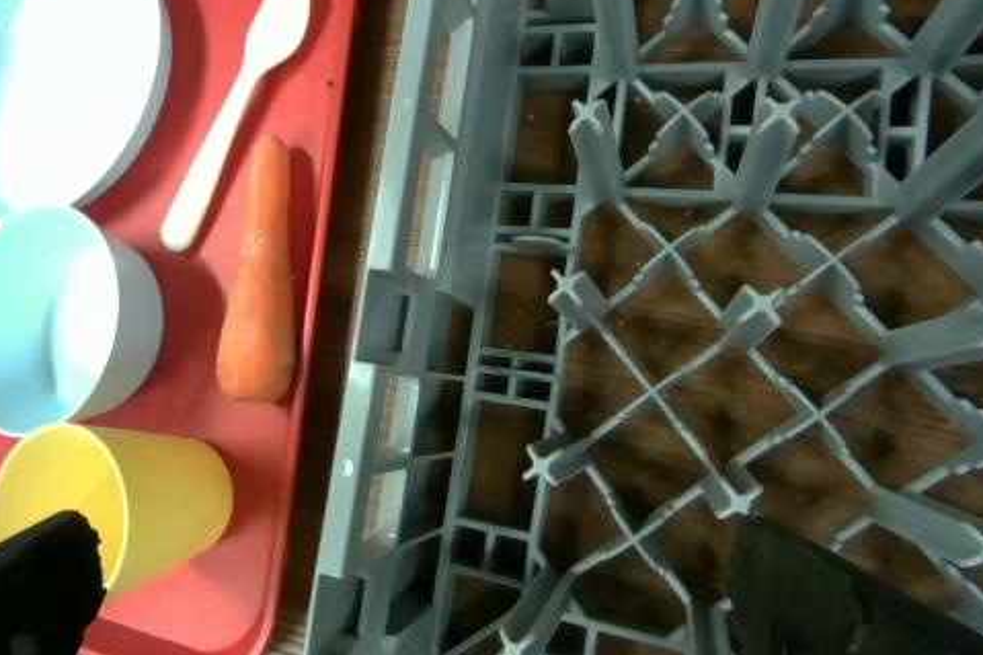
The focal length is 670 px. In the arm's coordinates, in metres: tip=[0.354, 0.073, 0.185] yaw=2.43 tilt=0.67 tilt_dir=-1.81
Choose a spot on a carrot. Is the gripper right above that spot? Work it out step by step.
Carrot: pixel (257, 345)
Going straight down, the gripper lands at: (531, 481)
Offset right in the image: about -0.133 m
Offset up in the image: about 0.047 m
Image right, in the arm's axes = (cos(yaw), sin(yaw)) = (cos(2.43), sin(2.43)) = (-0.757, 0.653)
Image up, in the arm's axes = (-sin(yaw), cos(yaw)) = (-0.653, -0.757)
Move = offset right * image right + offset up * image up = -0.133 * (-0.757, 0.653) + 0.047 * (-0.653, -0.757) = (0.070, -0.122) m
Goal = tip + move = (0.354, 0.073) + (0.070, -0.122) = (0.424, -0.049) m
Length of the move = sqrt(0.070^2 + (-0.122)^2) = 0.141 m
Lined up (within 0.02 m)? 0.141 >= 0.02, so no
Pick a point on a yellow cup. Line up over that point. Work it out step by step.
Yellow cup: pixel (146, 481)
Going straight down, the gripper lands at: (531, 481)
Offset right in the image: about -0.160 m
Offset up in the image: about -0.011 m
Image right, in the arm's axes = (cos(yaw), sin(yaw)) = (cos(2.43), sin(2.43)) = (-0.757, 0.653)
Image up, in the arm's axes = (-sin(yaw), cos(yaw)) = (-0.653, -0.757)
Move = offset right * image right + offset up * image up = -0.160 * (-0.757, 0.653) + (-0.011) * (-0.653, -0.757) = (0.128, -0.096) m
Goal = tip + move = (0.354, 0.073) + (0.128, -0.096) = (0.482, -0.023) m
Length of the move = sqrt(0.128^2 + (-0.096)^2) = 0.160 m
Lined up before the move (within 0.02 m)? 0.160 >= 0.02, so no
